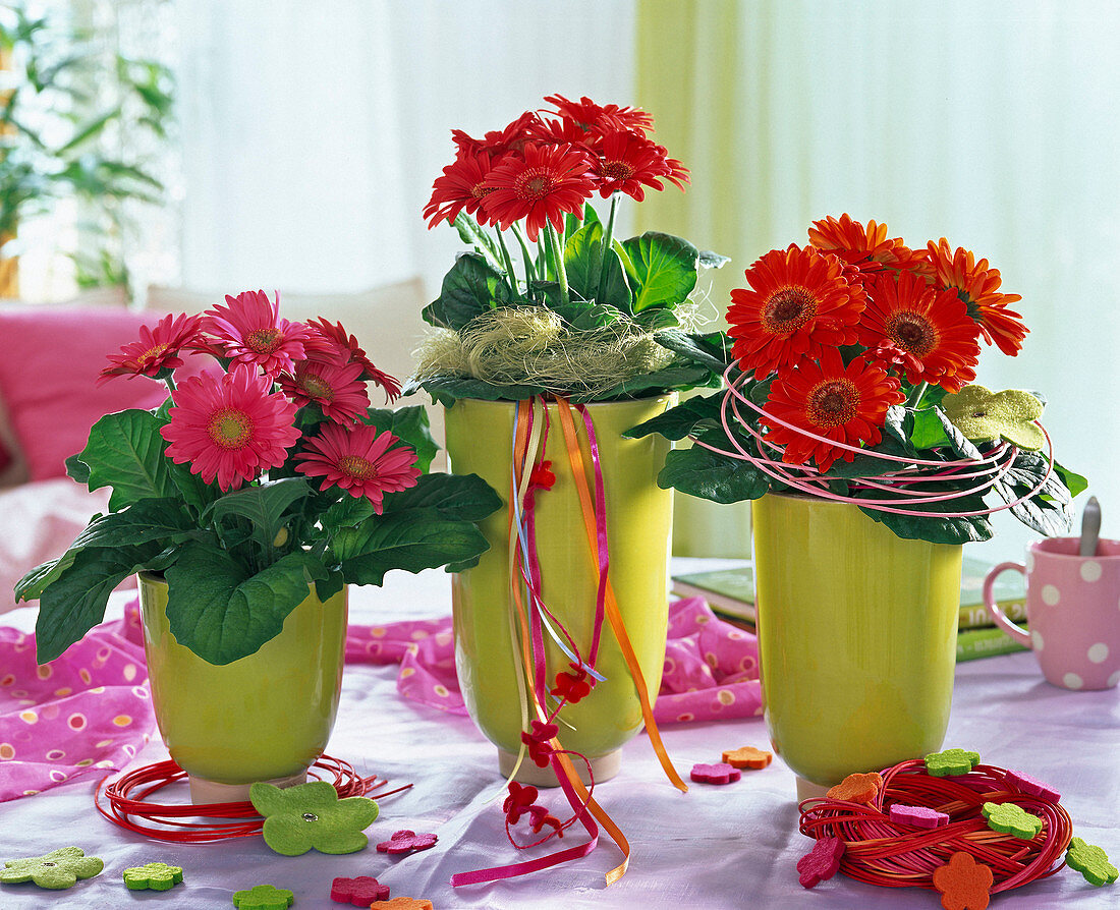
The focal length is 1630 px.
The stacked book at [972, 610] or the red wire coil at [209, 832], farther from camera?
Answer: the stacked book
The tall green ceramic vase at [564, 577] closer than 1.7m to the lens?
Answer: yes
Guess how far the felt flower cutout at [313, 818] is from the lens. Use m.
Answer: about 0.901m
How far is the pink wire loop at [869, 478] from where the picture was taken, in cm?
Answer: about 85.0cm
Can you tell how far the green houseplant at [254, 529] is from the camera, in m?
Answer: about 0.905m
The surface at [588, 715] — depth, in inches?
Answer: about 37.4in
